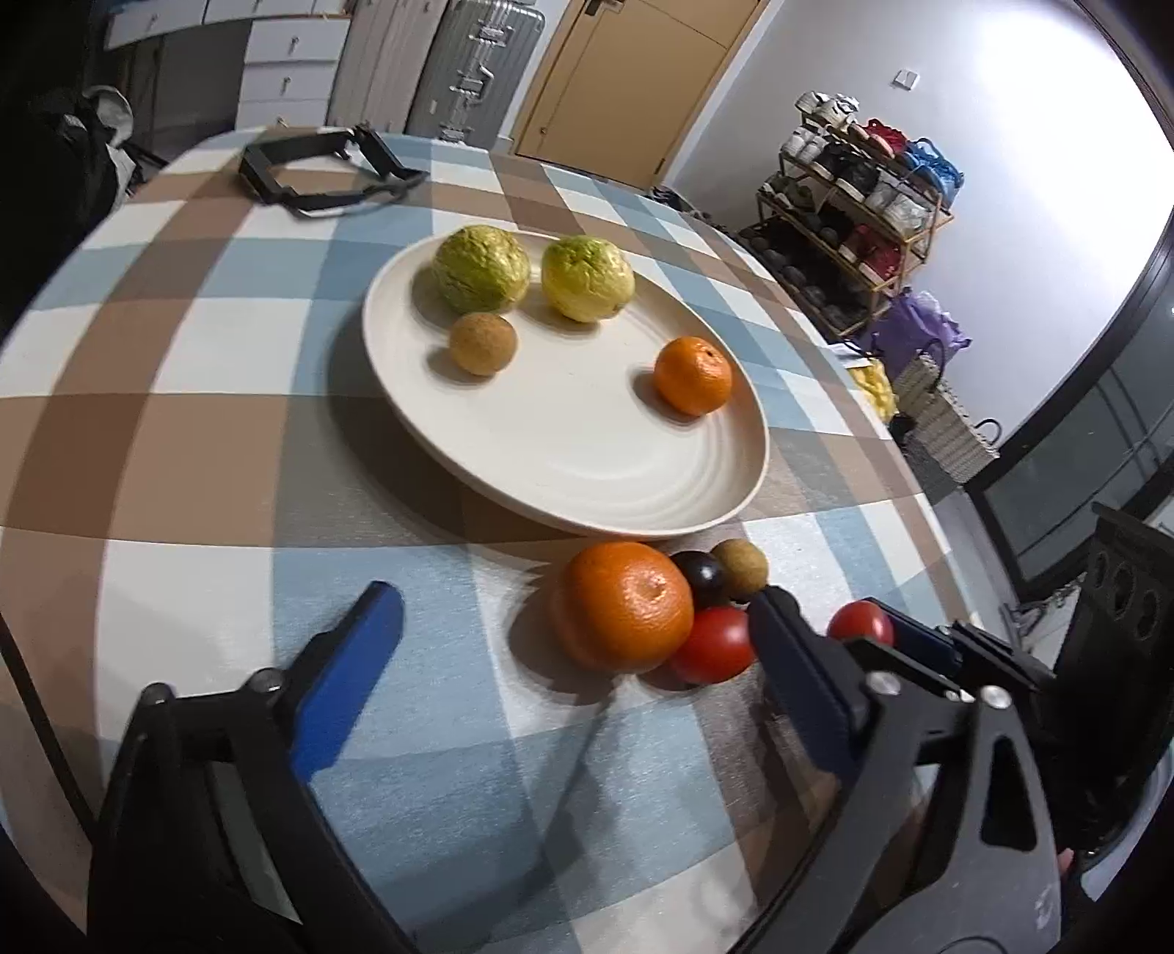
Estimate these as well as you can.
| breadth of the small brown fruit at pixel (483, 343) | 3 cm |
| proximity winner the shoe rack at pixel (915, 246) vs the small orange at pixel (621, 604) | the small orange |
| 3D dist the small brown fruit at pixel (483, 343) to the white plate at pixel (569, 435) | 5 cm |
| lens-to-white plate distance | 19 cm |
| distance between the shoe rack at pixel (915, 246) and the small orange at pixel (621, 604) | 175 cm |
